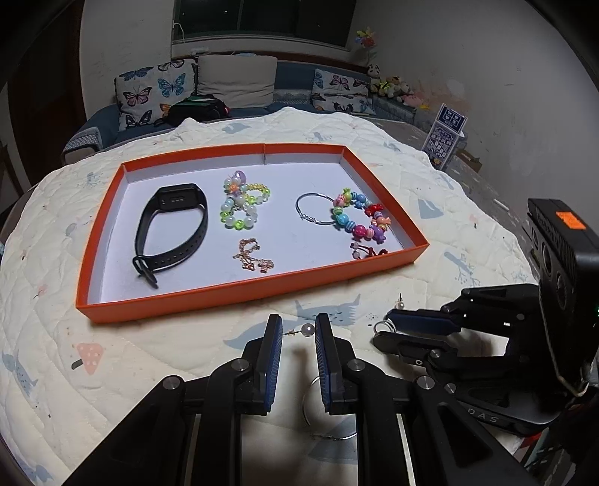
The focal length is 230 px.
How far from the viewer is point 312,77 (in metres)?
1.55

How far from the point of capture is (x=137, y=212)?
0.19 meters

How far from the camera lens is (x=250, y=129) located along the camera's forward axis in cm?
34.4

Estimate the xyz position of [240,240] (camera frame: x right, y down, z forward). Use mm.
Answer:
(-51, -17, 195)

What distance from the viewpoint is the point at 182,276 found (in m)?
0.16

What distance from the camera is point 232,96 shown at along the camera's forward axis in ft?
4.34

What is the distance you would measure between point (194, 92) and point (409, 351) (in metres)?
1.88

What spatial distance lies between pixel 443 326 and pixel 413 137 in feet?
1.98

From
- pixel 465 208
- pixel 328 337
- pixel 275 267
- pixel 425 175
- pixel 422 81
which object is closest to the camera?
pixel 328 337

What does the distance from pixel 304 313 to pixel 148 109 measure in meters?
1.72

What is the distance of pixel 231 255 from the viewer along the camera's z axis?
0.18 metres

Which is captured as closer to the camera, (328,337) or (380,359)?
(328,337)

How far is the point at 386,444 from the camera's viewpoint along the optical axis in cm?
4.2

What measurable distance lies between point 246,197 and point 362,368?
194 mm

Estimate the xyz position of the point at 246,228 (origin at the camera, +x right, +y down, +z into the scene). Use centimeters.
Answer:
(-4.9, -2.9, 20.4)

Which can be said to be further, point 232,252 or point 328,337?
point 232,252

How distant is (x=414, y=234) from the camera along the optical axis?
21.2cm
